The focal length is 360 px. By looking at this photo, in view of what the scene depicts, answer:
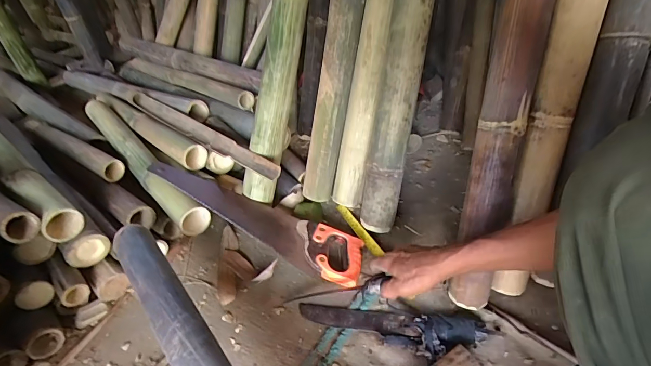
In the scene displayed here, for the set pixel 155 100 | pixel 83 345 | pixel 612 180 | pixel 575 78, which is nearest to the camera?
pixel 612 180

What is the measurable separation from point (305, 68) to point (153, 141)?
44.3 cm

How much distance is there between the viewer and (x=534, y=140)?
556 millimetres

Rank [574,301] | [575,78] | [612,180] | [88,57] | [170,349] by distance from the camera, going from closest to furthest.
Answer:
[612,180] → [574,301] → [170,349] → [575,78] → [88,57]

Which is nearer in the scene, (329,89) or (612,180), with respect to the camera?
(612,180)

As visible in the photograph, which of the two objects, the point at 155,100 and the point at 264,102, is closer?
the point at 264,102

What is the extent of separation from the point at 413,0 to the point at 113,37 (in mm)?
1947

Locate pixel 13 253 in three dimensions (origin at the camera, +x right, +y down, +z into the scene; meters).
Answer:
(-0.544, 0.123, 0.627)

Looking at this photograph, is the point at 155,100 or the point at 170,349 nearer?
the point at 170,349

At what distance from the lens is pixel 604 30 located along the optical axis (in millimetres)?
513

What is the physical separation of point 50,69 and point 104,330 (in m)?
1.491

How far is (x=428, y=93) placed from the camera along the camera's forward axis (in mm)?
1172

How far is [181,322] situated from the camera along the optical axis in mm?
504

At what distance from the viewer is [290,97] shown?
0.759 m

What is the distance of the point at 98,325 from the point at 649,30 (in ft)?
3.270

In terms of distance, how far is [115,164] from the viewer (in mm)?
826

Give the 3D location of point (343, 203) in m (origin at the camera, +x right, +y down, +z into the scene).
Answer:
(0.040, 0.045, 0.802)

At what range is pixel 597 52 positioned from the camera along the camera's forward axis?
520 millimetres

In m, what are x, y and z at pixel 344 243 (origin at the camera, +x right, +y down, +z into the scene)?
(0.041, 0.125, 0.749)

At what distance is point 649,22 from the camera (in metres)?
0.485

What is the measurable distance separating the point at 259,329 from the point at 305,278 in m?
0.122

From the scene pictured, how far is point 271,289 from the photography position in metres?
0.694

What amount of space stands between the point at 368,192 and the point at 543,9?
41.5 centimetres
